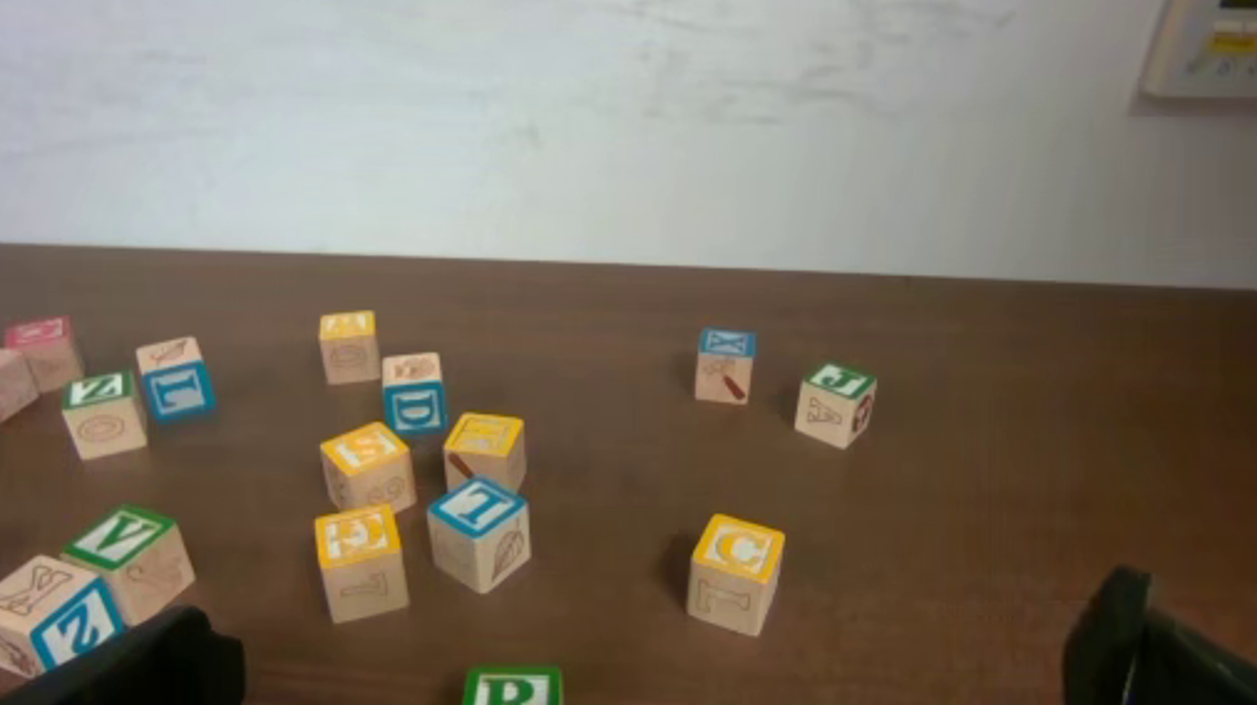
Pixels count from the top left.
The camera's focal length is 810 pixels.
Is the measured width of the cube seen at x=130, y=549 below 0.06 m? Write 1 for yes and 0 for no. 1
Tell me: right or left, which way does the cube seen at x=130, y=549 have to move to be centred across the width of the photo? Right.
